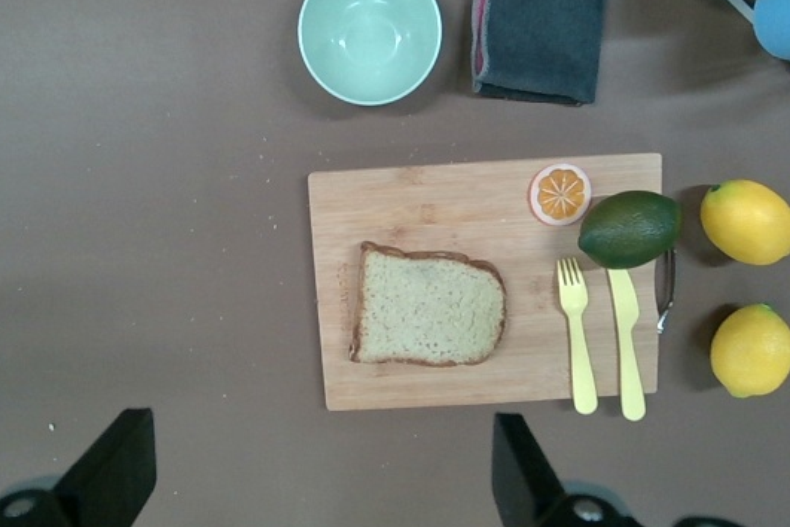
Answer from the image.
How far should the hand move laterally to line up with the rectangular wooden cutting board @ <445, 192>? Right 8.8 cm.
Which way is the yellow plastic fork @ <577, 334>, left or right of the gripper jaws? Right.
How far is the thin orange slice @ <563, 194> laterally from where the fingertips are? Right 19.6 cm.
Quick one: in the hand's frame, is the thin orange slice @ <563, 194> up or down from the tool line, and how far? Up 3.7 cm.
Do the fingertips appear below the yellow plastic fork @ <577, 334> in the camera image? Yes.
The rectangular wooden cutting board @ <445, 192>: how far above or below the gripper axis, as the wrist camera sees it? Up 3.8 cm.
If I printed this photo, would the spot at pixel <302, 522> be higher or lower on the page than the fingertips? Lower.
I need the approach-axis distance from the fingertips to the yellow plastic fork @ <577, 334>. 38.0 cm.
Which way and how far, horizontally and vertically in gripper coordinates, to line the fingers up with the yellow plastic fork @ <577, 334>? Right 21.9 cm, then down 9.8 cm.
